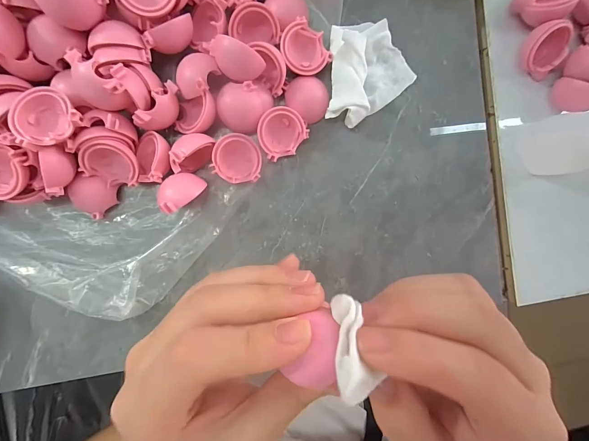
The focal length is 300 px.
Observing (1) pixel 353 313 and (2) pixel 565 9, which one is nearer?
(1) pixel 353 313

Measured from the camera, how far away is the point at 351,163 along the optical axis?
20.1cm

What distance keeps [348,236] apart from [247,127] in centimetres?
9.7

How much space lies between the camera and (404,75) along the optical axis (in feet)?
0.641

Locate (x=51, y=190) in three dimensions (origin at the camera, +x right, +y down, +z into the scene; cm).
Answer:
(-13.2, -1.7, 16.5)

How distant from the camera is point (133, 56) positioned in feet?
0.524

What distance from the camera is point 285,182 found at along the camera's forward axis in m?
0.198

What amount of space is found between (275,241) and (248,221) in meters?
0.022

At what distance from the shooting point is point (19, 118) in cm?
15.2

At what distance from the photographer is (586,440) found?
3.296ft

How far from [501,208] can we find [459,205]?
0.112ft

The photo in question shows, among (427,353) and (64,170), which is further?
(64,170)

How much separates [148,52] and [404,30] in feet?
0.525

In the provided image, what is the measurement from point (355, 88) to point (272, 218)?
0.313ft

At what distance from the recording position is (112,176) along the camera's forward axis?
17.9cm

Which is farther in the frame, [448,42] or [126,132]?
[448,42]

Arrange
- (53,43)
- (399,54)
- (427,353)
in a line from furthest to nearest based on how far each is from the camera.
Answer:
(399,54) → (53,43) → (427,353)

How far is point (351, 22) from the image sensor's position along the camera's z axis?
19.2cm

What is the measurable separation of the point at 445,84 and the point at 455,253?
11.6cm

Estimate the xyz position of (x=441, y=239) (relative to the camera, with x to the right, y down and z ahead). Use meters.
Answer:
(0.103, 0.013, 0.207)

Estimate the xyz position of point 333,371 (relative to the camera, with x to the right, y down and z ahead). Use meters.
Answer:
(0.014, 0.052, 0.105)

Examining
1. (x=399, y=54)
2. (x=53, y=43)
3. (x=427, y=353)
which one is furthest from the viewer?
(x=399, y=54)

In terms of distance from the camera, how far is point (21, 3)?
151 millimetres
